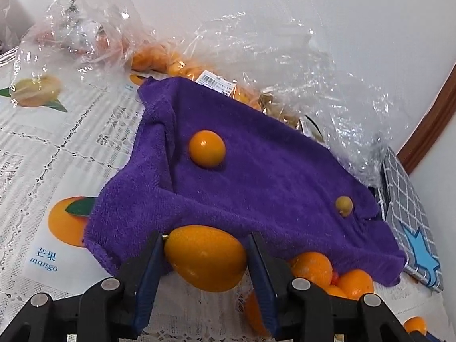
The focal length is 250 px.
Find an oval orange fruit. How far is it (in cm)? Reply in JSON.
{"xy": [205, 255], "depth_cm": 10.3}
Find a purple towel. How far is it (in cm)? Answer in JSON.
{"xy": [278, 185], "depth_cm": 27.6}
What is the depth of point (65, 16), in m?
0.22
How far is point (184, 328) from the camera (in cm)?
12.2
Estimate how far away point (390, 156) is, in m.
0.45
